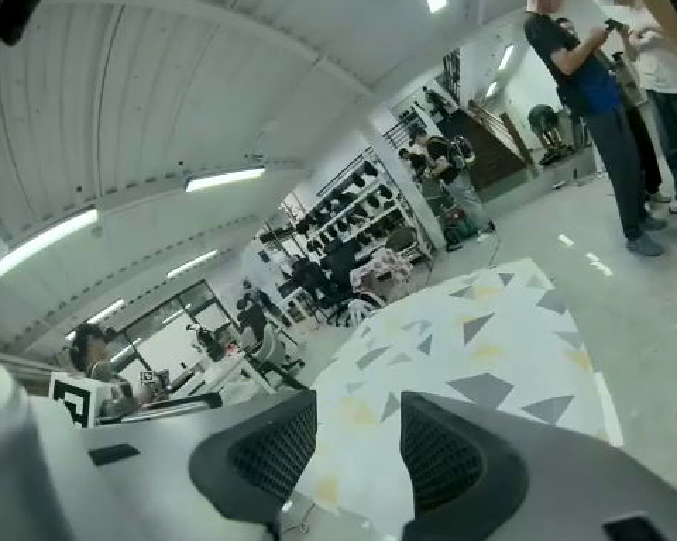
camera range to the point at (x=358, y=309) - 2.12 m
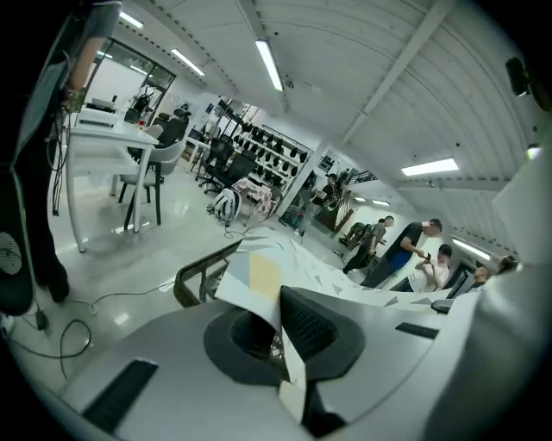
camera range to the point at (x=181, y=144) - 0.97 m
